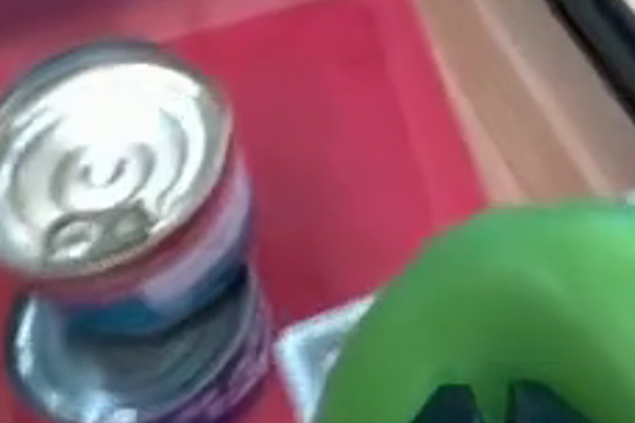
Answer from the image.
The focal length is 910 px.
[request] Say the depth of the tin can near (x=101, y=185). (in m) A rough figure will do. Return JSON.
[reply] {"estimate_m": 0.27}
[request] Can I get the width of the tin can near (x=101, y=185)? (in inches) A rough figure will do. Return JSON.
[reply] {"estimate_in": 4}
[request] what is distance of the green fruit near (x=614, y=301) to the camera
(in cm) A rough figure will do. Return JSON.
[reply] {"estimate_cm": 11}
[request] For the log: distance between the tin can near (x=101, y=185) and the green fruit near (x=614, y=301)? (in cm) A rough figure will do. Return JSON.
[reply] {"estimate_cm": 20}
